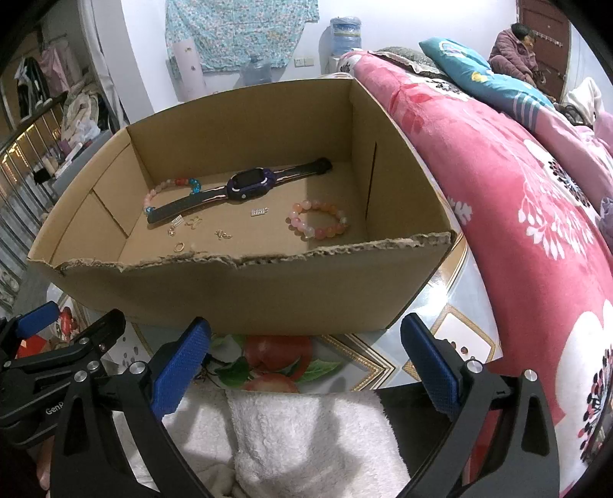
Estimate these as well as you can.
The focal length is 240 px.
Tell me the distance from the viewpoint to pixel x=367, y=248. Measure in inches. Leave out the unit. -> 2.9
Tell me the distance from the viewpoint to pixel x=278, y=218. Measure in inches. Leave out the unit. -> 9.3
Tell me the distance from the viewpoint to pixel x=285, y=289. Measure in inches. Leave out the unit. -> 3.8
